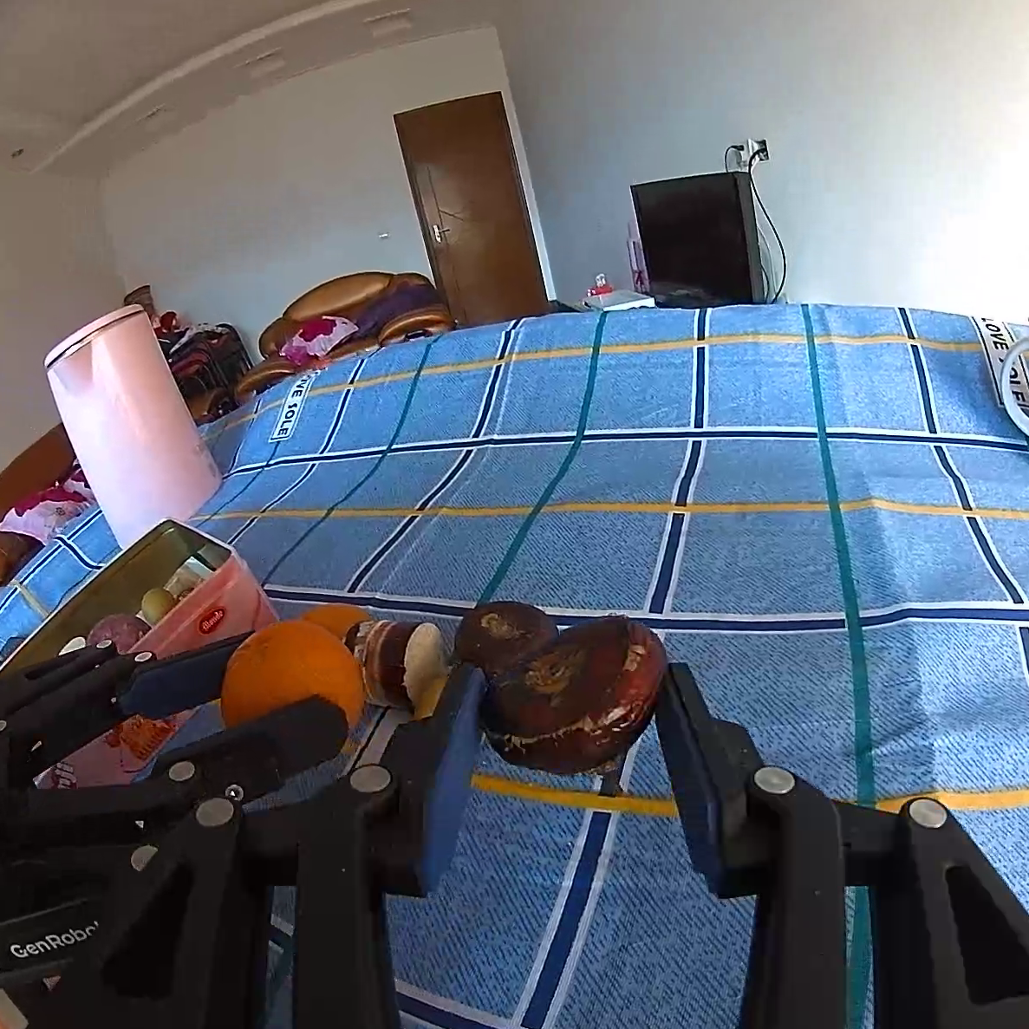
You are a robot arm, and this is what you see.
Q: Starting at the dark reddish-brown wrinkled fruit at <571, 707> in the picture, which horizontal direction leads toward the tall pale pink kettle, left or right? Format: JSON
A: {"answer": "left"}
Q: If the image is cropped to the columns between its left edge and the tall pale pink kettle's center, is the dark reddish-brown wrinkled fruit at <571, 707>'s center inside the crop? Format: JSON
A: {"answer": "no"}
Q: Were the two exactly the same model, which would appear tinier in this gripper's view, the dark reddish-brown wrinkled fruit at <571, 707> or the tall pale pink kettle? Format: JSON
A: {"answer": "the tall pale pink kettle"}
